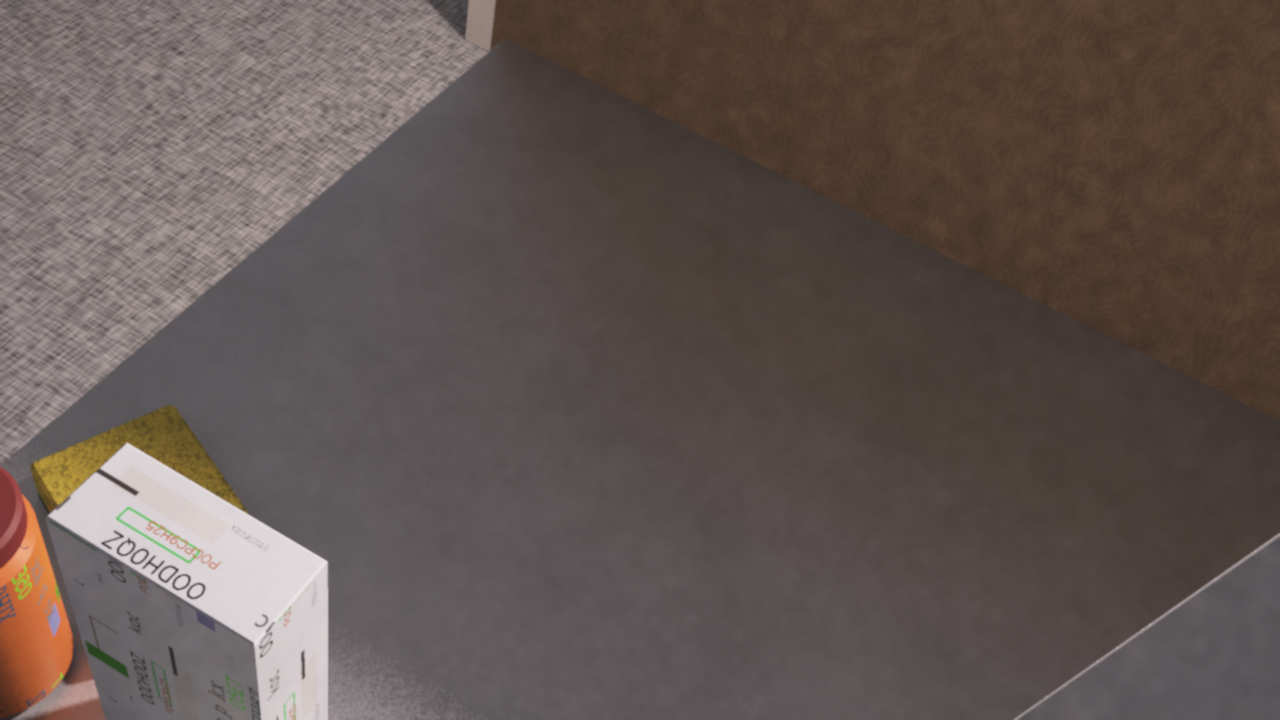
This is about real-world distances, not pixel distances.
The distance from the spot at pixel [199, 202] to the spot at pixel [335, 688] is 163.1 cm.
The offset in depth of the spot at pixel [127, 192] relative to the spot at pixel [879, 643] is 139.1 cm.
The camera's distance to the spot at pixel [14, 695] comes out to 55.7 cm.
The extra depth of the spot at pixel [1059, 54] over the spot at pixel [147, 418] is 10.2 cm.
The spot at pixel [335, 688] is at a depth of 60.8 cm.
